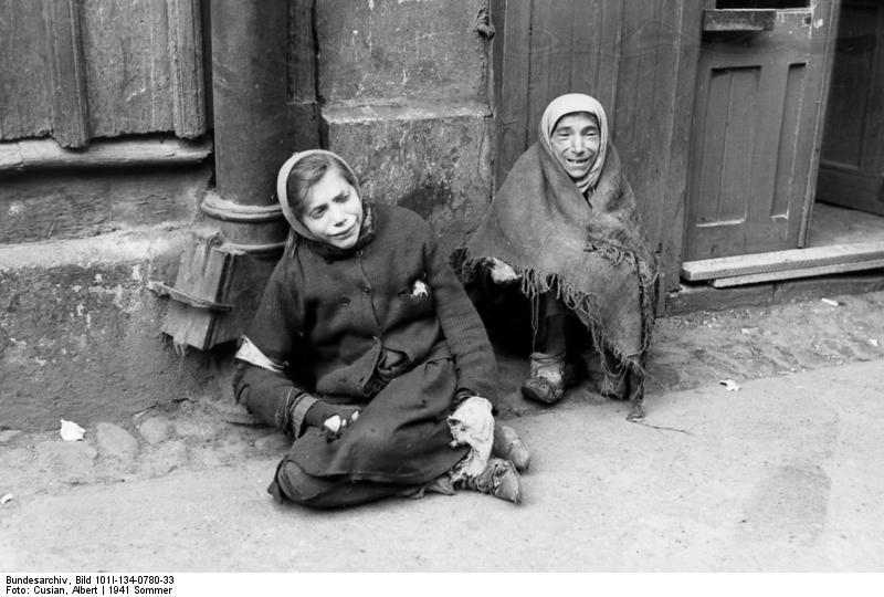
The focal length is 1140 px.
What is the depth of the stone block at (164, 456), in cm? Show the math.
Edge pixels: (140, 467), (187, 450)
True size ~ 16.5 cm
Size in pixels = sqrt((187 - 140)**2 + (467 - 450)**2) = 50 px
Distance = focal length * true size / size in pixels = 1140 * 16.5 / 50 = 376.2 cm
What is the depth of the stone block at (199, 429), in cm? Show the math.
Edge pixels: (173, 425), (218, 431)
True size ~ 15.9 cm
Size in pixels = sqrt((218 - 173)**2 + (431 - 425)**2) = 45 px
Distance = focal length * true size / size in pixels = 1140 * 15.9 / 45 = 402.8 cm
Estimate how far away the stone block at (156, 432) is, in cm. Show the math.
Edge pixels: (137, 430), (171, 430)
True size ~ 11.7 cm
Size in pixels = 171 - 137 = 34 px
Distance = focal length * true size / size in pixels = 1140 * 11.7 / 34 = 392.3 cm
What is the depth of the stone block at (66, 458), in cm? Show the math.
Edge pixels: (37, 460), (97, 460)
True size ~ 19.4 cm
Size in pixels = 97 - 37 = 60 px
Distance = focal length * true size / size in pixels = 1140 * 19.4 / 60 = 368.6 cm
